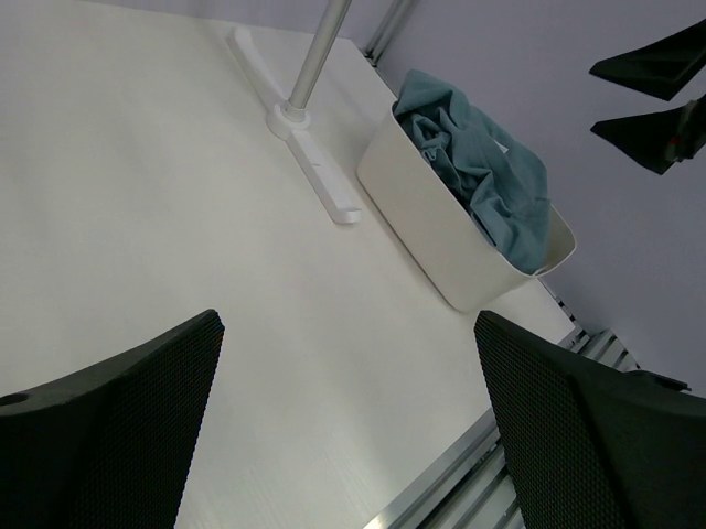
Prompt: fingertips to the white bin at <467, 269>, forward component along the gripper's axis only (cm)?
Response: About 24.8 centimeters.

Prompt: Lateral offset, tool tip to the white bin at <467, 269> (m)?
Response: 0.133 meters to the right, more or less.

